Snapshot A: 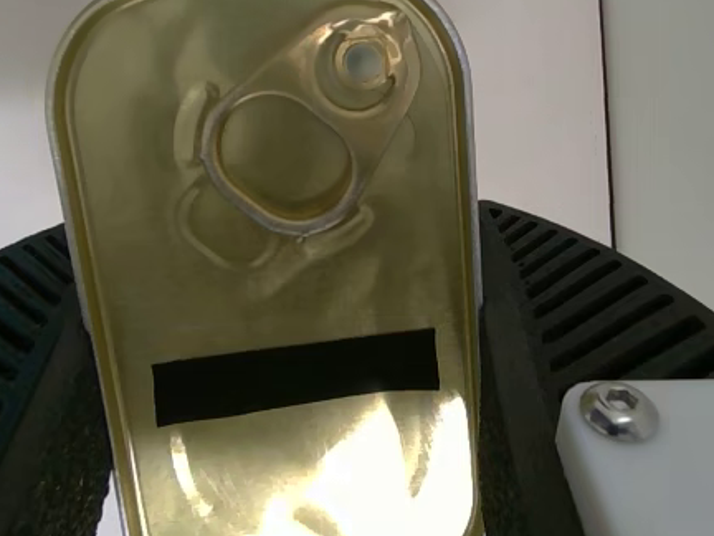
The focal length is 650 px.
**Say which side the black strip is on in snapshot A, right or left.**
Left

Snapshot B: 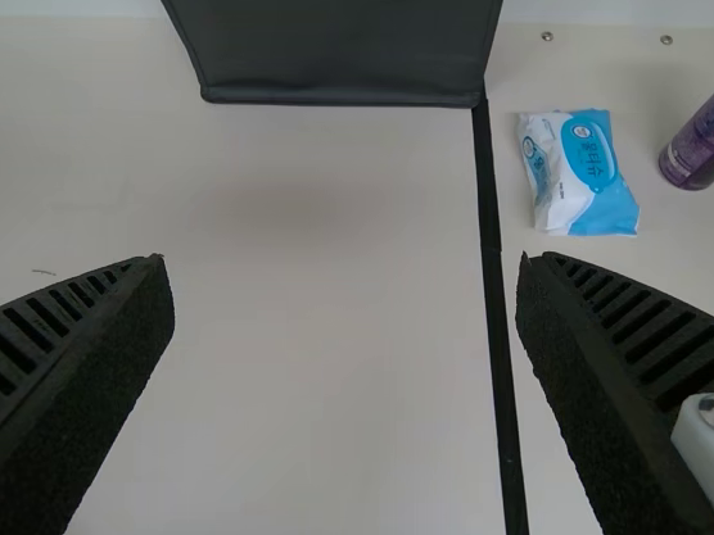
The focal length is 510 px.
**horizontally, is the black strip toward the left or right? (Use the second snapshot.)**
Right

